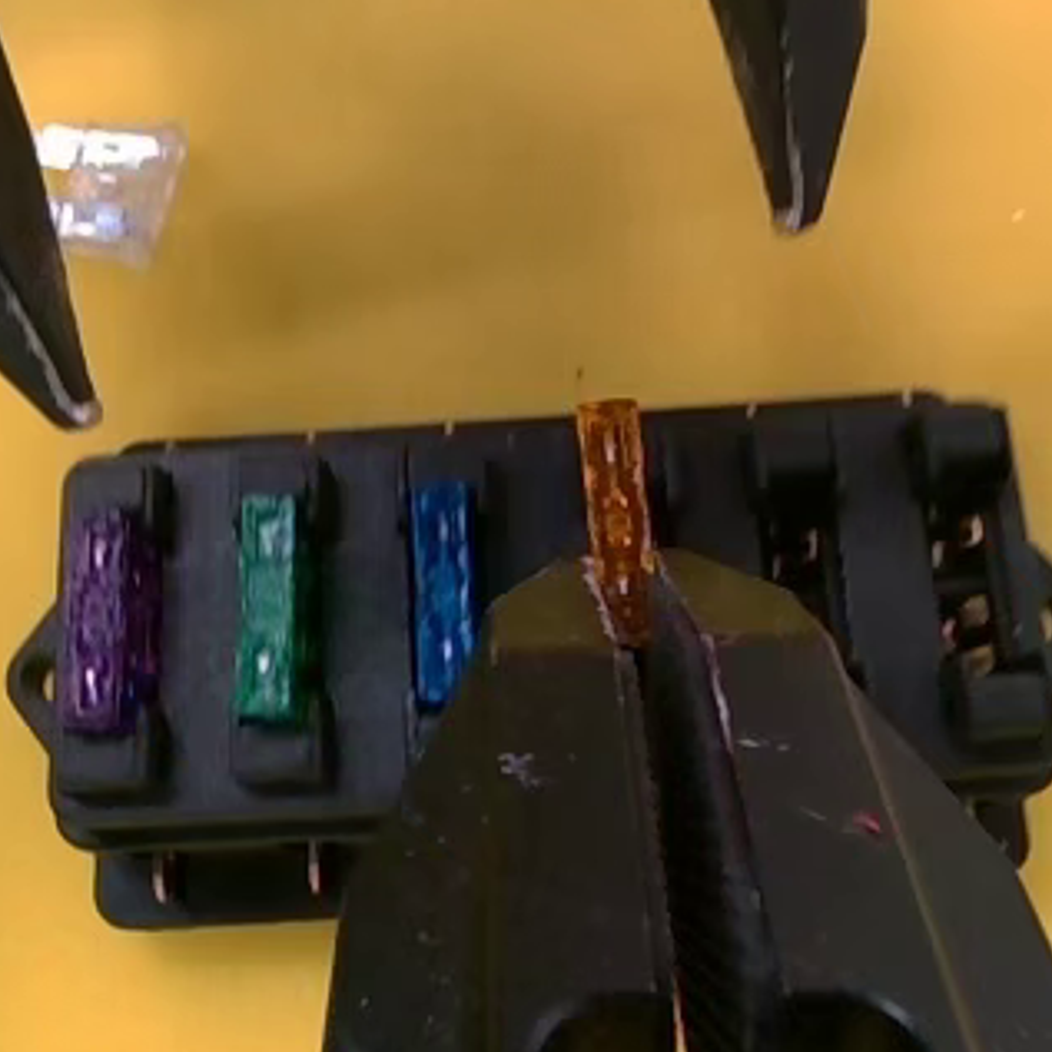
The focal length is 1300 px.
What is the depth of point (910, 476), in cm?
12.8
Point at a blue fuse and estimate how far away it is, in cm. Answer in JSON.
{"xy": [446, 506], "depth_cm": 12.9}
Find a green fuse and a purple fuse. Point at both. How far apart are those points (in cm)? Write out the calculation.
Green fuse: at (277, 652), depth ≈ 12.5 cm
Purple fuse: at (114, 585), depth ≈ 12.7 cm
Difference across the image ≈ 1.8 cm
Depth difference = 12.7 - 12.5 = 0.2 cm
Straight-line distance = √(difference across the image² + depth difference²) = √(1.8² + 0.2²) = 1.8 cm
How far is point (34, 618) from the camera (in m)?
0.145
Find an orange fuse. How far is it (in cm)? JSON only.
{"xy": [615, 472], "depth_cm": 10.9}
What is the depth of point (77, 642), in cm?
12.6
